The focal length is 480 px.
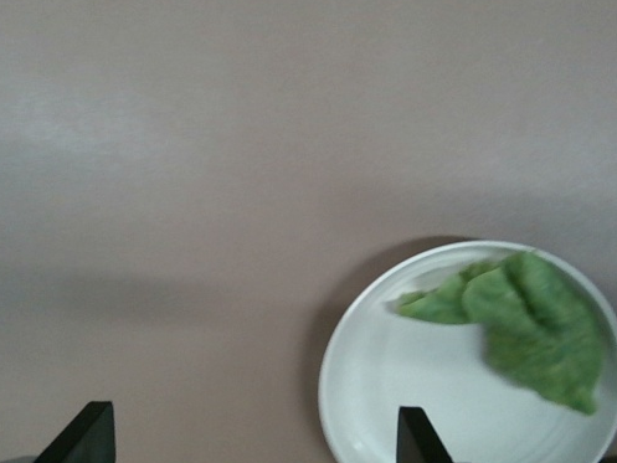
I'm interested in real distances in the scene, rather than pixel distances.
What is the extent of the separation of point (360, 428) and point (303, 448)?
1.86 inches

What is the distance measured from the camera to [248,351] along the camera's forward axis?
33.1 cm

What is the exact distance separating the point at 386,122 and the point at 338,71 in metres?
0.045

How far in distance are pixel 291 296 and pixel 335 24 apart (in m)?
0.178

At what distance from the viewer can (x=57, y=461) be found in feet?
0.376

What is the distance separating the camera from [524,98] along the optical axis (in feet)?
1.037

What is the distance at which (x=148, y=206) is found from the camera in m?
0.317

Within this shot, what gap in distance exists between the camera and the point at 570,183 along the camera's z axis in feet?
1.062

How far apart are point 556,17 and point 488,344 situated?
0.213 meters

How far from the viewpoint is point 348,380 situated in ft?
1.052

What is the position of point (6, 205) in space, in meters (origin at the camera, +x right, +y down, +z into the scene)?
(-0.203, -0.018, 0.313)

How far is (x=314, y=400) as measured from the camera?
33.7 centimetres

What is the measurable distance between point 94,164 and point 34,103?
0.179 ft

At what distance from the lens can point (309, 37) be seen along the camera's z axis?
1.009 ft

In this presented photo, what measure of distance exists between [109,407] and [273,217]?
18.6 centimetres

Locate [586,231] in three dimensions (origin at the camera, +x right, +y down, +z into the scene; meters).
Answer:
(0.185, 0.000, 0.328)

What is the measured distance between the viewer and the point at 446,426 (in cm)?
33.2

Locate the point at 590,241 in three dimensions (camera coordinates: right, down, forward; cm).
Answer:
(18.8, 0.7, 32.9)
